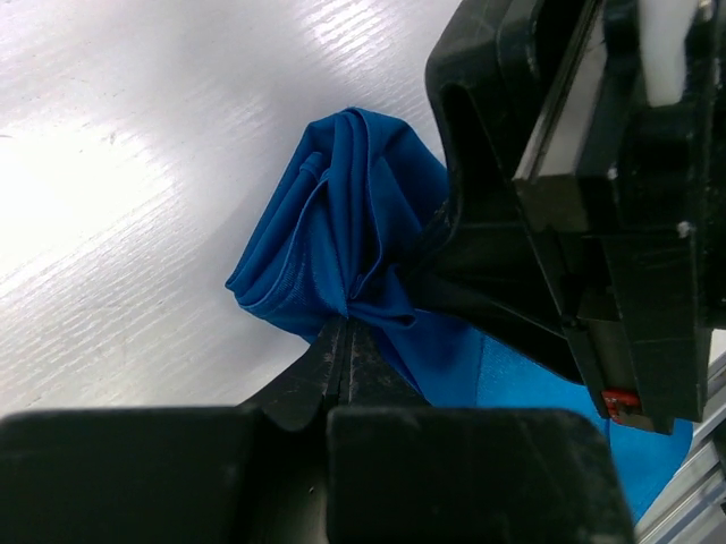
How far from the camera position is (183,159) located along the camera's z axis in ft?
0.497

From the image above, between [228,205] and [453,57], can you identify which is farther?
[228,205]

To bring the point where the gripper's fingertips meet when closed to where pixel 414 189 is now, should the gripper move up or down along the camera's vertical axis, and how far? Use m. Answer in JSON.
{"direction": "up", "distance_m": 0.050}

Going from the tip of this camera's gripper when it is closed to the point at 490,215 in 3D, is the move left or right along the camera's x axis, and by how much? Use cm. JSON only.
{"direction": "right", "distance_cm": 3.2}

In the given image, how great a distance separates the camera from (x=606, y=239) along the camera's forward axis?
6.2 cm

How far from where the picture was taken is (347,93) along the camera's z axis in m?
0.165

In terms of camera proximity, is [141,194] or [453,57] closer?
[453,57]

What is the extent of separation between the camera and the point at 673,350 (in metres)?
0.076

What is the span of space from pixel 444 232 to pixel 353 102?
75mm

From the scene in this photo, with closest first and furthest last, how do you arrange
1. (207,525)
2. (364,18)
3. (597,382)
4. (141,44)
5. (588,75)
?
(207,525) < (588,75) < (597,382) < (141,44) < (364,18)

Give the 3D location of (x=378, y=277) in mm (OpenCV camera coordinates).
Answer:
(4, 0, 153)

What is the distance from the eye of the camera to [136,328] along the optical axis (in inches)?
6.25

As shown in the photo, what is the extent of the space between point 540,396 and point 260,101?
17.9 cm

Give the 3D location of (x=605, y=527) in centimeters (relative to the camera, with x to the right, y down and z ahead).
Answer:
(1.5, 1.6, 2.8)

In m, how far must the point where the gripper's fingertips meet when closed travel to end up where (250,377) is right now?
0.054

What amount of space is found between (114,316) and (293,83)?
0.343 ft

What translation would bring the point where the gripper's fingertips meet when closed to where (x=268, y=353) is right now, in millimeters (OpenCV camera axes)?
(-33, 14, 28)

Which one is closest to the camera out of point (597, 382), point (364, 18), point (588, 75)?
point (588, 75)

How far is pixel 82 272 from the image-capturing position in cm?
14.9

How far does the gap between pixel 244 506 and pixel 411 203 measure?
14.0 cm

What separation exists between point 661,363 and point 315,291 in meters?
0.098

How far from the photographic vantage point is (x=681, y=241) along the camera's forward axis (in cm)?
5.6

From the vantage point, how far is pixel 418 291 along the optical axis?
156mm

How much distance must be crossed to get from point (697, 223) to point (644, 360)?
3.7cm

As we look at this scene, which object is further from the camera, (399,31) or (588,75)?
(399,31)

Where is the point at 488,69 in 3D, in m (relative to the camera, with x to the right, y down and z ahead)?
(0.017, -0.029, 0.060)

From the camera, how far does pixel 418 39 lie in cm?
16.9
